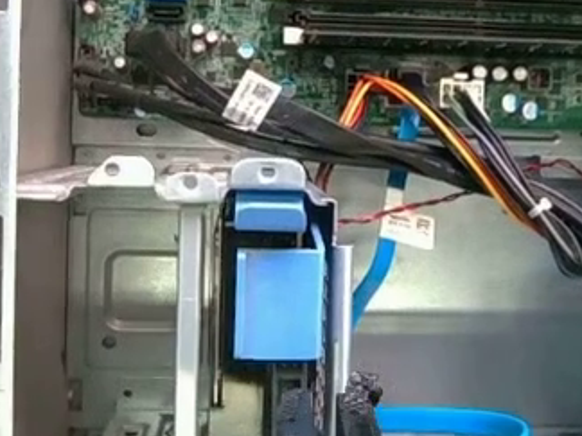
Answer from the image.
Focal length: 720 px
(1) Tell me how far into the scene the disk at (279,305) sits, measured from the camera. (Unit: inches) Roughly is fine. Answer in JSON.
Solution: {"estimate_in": 7}
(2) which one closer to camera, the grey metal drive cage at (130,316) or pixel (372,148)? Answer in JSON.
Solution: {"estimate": "pixel (372,148)"}
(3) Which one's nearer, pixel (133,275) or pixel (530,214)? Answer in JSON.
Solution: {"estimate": "pixel (530,214)"}
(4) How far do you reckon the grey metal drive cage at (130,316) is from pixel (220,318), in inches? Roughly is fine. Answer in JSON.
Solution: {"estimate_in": 6}
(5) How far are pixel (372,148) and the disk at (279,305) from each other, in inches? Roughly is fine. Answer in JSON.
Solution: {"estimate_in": 4}
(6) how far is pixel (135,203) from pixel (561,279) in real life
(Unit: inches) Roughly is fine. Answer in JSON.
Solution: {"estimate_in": 8}
